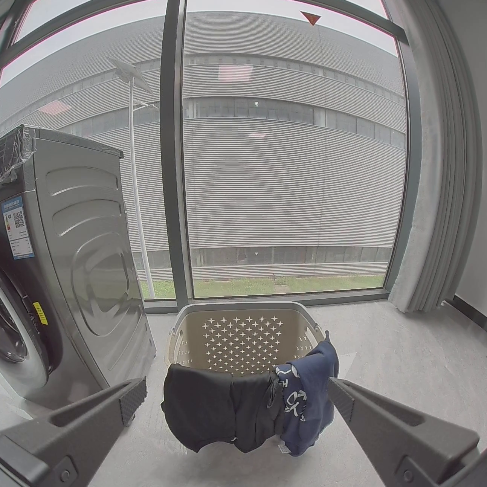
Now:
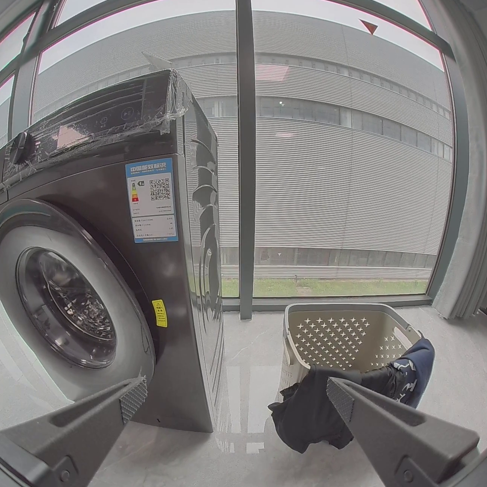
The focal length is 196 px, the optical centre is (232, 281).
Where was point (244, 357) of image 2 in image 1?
hidden
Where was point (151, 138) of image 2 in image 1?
[10, 183]
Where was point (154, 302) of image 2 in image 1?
[34, 304]
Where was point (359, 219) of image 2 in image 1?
[297, 215]
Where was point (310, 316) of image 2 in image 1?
[213, 316]
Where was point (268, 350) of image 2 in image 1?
hidden
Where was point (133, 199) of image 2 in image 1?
[7, 228]
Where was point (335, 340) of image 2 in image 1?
[248, 340]
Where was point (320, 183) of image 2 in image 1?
[252, 181]
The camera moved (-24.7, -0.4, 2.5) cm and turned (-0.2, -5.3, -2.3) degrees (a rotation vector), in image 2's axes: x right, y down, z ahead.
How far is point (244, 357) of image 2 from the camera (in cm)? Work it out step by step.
Same point in image 1: hidden, so can't triangulate
Depth by eye: about 82.5 cm
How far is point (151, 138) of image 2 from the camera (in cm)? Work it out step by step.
Same point in image 1: (10, 183)
Lens distortion: too large to triangulate
Depth by eye: about 19.7 cm
